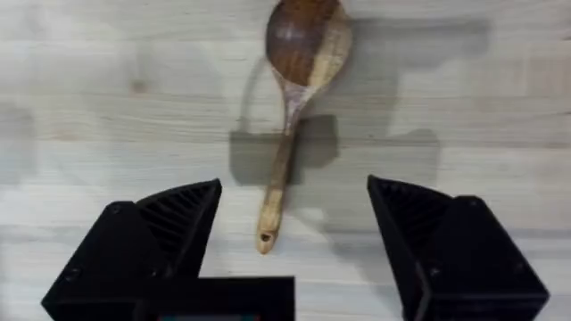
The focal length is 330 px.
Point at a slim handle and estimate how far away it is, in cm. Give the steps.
Pixel: (270, 213)
Edge pixels: (262, 253), (291, 126)
Size in the image = √((291 − 262)² + (253 − 126)²) = 130 px
Real size ≈ 12.9 cm
Depth = focal length × real size / size in the image = 330 × 12.9 / 130 = 32.7 cm
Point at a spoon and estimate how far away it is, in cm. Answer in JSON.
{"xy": [308, 31], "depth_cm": 26.0}
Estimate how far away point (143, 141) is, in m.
0.310
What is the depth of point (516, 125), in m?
0.286
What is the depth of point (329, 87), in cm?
28.7
